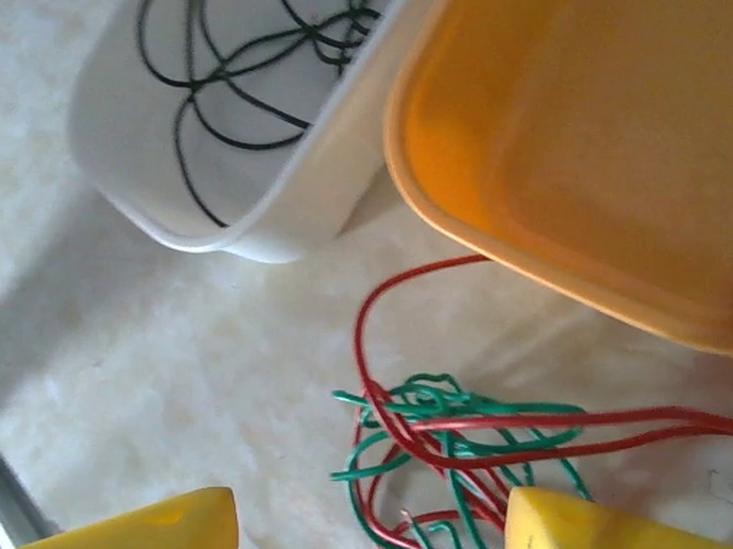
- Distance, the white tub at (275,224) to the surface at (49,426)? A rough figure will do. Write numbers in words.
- twenty-two centimetres
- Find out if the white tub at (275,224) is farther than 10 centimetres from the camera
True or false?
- true
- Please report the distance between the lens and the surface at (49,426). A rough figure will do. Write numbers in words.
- thirty-three centimetres
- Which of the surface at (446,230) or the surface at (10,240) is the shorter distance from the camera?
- the surface at (446,230)
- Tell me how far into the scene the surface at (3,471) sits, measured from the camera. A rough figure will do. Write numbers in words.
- thirty-four centimetres
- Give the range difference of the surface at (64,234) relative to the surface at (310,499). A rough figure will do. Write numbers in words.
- thirteen centimetres
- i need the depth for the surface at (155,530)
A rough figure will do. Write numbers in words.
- seven centimetres
